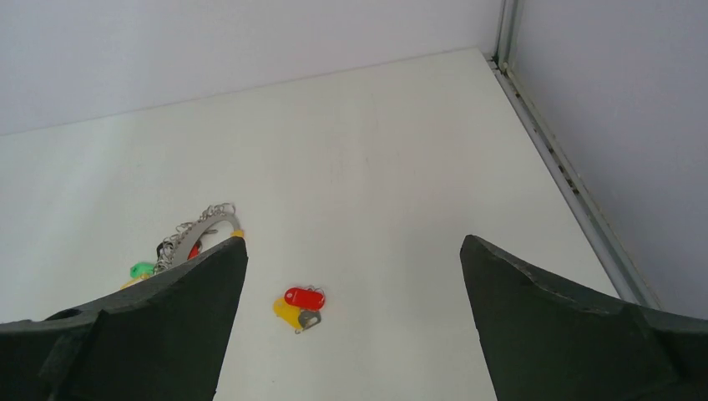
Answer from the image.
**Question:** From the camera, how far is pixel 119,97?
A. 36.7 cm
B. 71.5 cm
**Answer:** B.

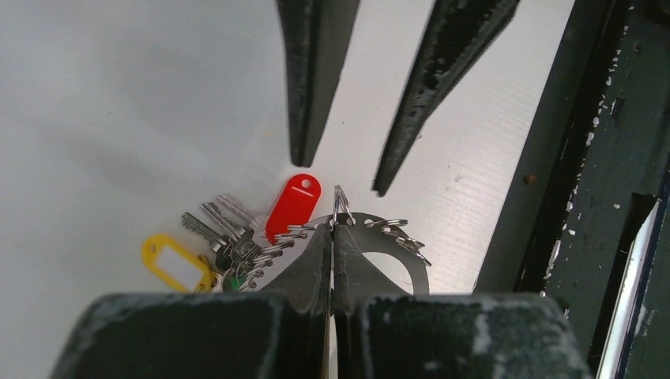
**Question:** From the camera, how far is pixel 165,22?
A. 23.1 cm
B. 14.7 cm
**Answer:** A.

